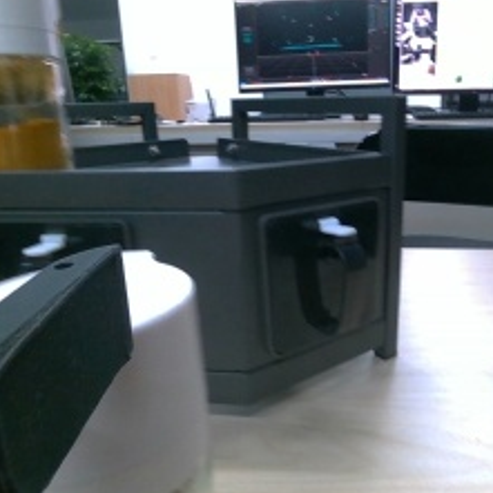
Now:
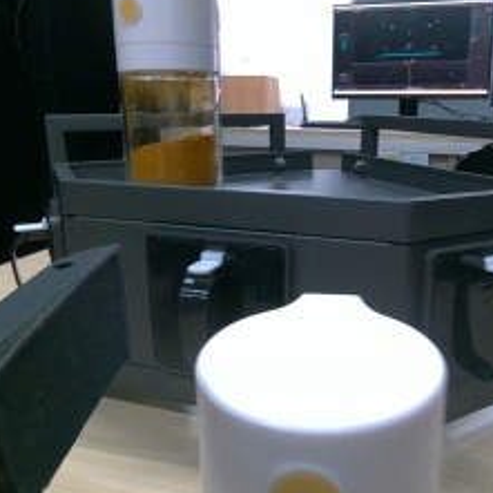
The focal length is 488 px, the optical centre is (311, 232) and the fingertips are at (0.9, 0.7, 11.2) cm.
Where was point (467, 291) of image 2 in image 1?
[314, 255]
